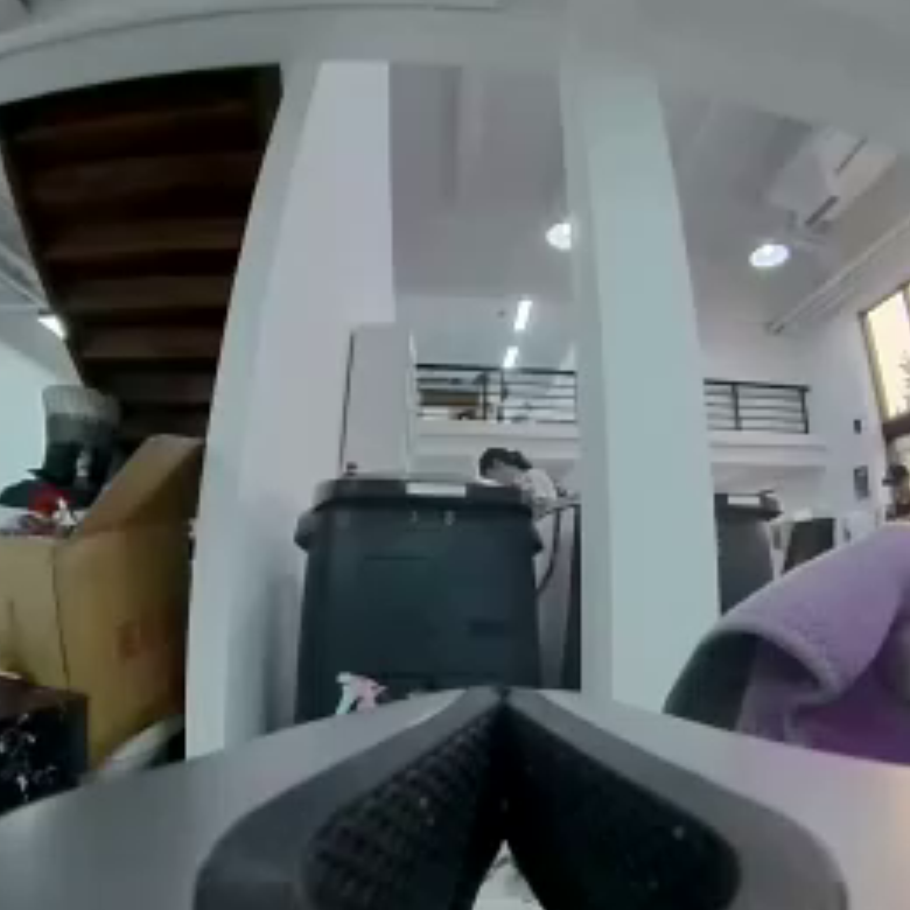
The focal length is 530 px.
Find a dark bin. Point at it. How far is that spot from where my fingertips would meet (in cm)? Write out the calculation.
Where the fingertips would meet: at (538, 683), depth ≈ 11.0 cm
Dark bin: at (421, 568), depth ≈ 113.3 cm
Ahead = object depth - fingertip depth = 113.3 - 11.0 = 102.3 cm
Right of the fingertips ≈ -18.5 cm
Down from the fingertips ≈ 23.0 cm
Straight-line distance = √(ahead² + right² + down²) = √(102.3² + (-18.5)² + 23.0²) = 106.5 cm
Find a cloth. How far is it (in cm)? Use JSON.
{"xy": [789, 666], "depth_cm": 14.5}
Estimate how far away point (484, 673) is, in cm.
111.0
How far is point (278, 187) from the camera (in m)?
1.31
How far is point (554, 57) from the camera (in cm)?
147.1
